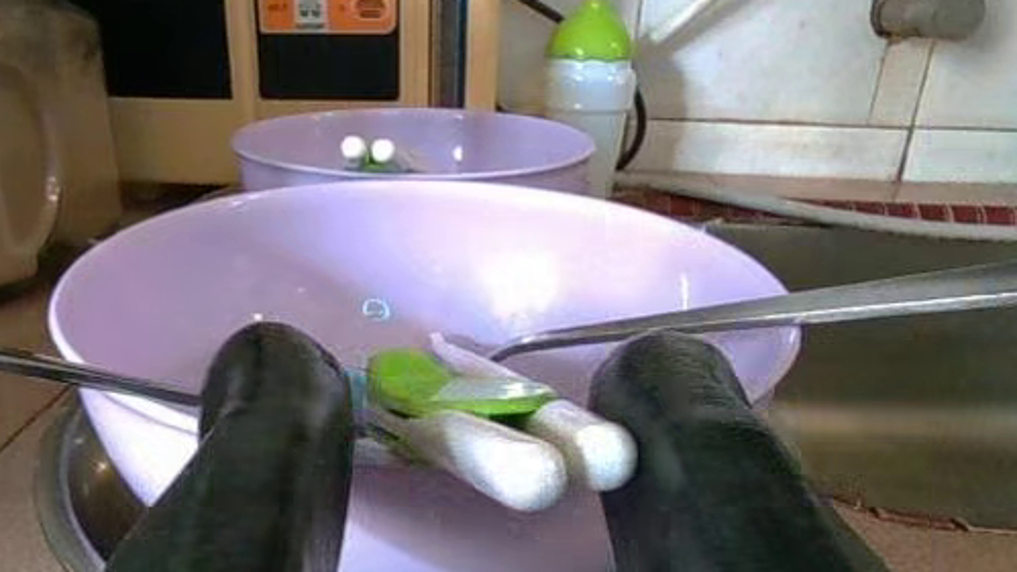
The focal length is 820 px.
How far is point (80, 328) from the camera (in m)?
0.156
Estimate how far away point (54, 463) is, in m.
0.176
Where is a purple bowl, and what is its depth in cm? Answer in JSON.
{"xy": [453, 145], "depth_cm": 38.3}
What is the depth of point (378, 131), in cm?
38.7
